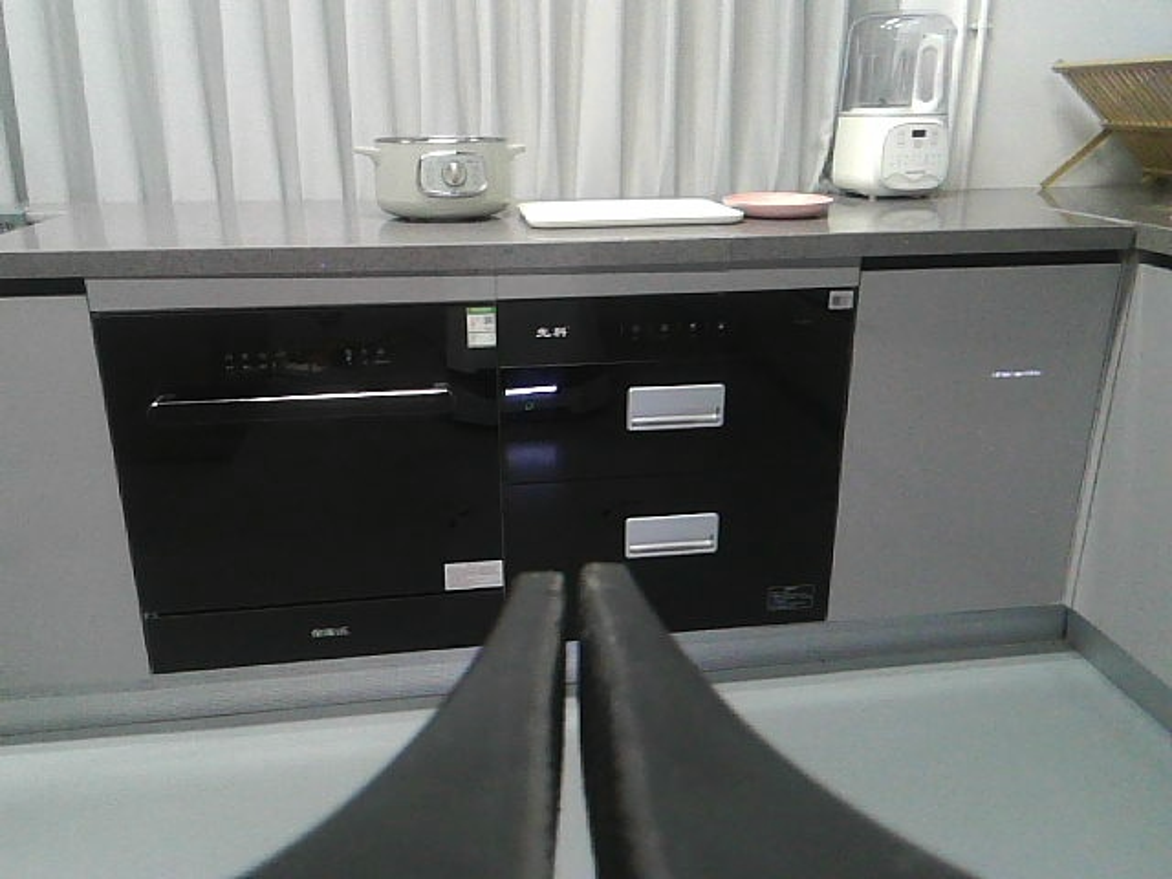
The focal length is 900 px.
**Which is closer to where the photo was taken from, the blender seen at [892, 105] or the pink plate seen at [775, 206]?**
The pink plate.

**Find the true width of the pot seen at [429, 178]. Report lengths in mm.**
133 mm.

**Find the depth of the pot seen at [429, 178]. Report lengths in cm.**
153.1 cm.

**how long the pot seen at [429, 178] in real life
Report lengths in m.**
0.232 m.

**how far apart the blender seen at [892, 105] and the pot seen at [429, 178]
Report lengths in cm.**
102.5 cm.

